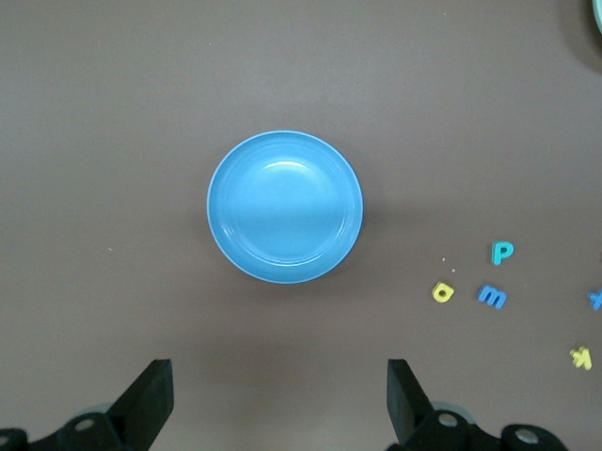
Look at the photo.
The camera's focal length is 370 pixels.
What is the up/down distance the TCP must travel in the tool frame to align with the blue plate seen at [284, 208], in centimetres? -> 6.3 up
By how much should the gripper move forward to bring its tips level with the blue plate, in centimetres? -> 32.1
